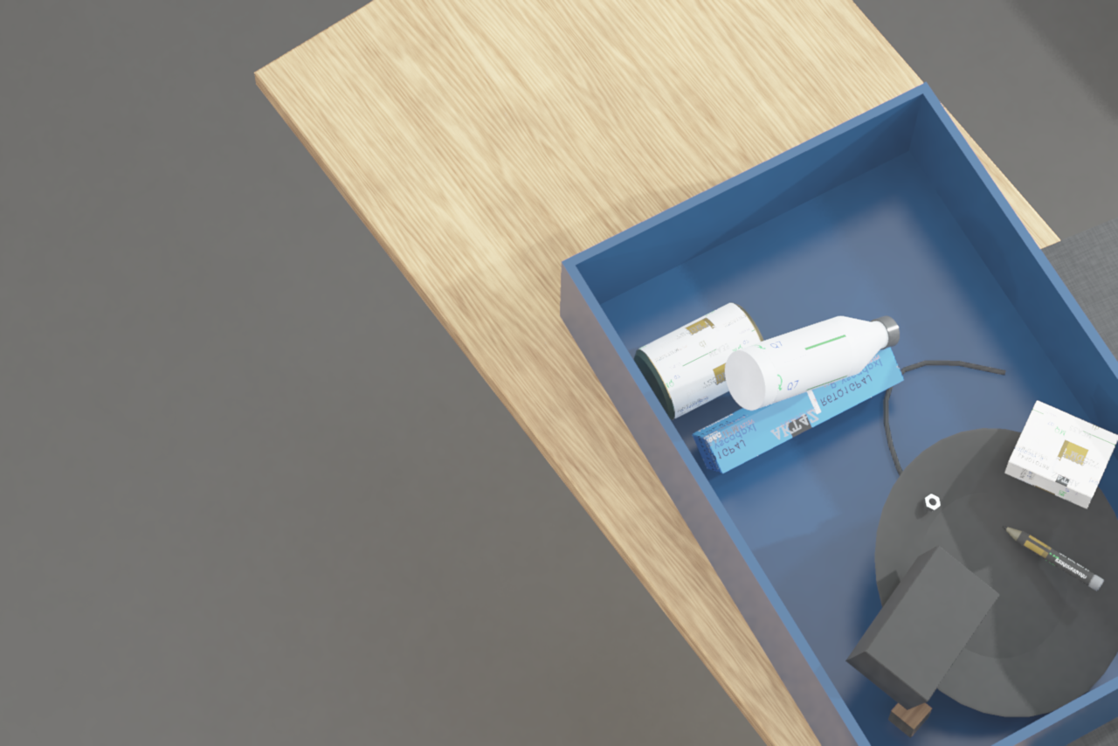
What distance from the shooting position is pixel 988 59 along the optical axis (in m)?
4.077

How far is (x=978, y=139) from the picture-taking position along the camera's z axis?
13.219 feet

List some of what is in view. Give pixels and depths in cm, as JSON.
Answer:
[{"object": "bottle", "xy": [805, 359], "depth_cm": 283.6}, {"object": "plate", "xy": [1038, 600], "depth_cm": 287.9}]

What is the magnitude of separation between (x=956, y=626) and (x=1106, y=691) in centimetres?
14.2

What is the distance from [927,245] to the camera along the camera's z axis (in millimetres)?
3043

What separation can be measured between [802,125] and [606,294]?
28.0 cm

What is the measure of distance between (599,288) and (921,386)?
0.323 m

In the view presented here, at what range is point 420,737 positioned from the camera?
369.3cm

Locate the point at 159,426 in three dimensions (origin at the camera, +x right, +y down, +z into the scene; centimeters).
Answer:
(-49.5, 6.6, 385.1)

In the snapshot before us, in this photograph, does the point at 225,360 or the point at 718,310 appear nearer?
the point at 718,310

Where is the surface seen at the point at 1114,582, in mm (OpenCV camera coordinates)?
(517, 195, 2895)

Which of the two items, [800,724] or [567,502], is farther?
[567,502]

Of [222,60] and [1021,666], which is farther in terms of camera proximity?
[222,60]

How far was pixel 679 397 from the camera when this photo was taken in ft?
9.549

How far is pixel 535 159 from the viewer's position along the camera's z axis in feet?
10.114

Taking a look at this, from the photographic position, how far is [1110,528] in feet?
9.524

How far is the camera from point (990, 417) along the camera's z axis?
296.9cm

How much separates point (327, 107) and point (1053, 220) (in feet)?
4.050
